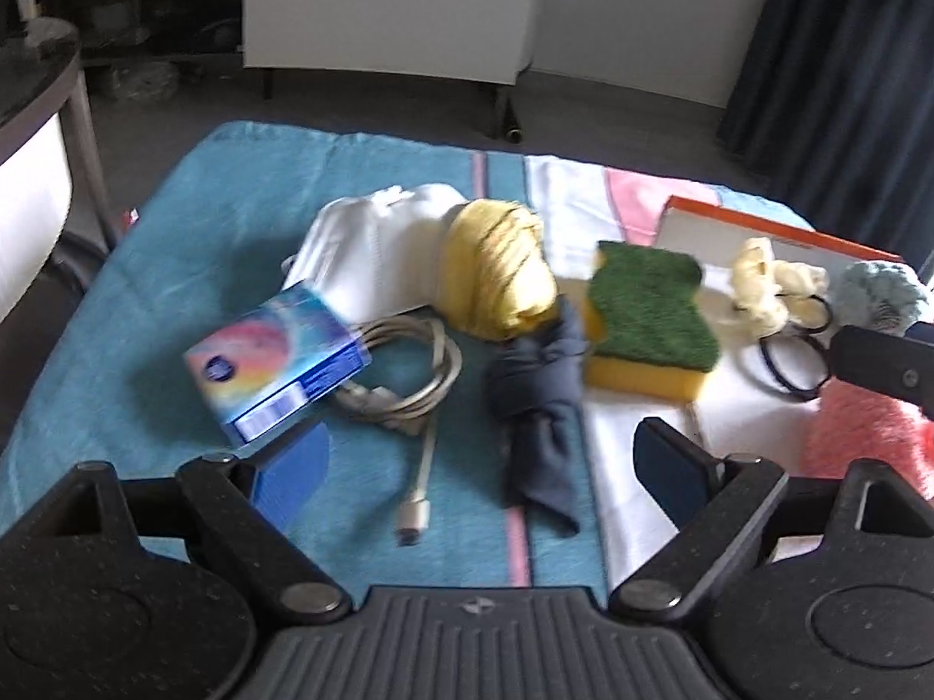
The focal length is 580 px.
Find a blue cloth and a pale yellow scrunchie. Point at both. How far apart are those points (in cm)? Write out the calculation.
Blue cloth: at (205, 251), depth ≈ 33.4 cm
Pale yellow scrunchie: at (495, 279), depth ≈ 28.7 cm
Difference in the image plane ≈ 18.3 cm
Depth difference = 33.4 - 28.7 = 4.7 cm
Total distance = sqrt(difference in the image plane^2 + depth difference^2) = sqrt(18.3^2 + 4.7^2) = 18.9 cm
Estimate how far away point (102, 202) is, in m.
0.662
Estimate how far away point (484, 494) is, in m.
0.241
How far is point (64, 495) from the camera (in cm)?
7.3
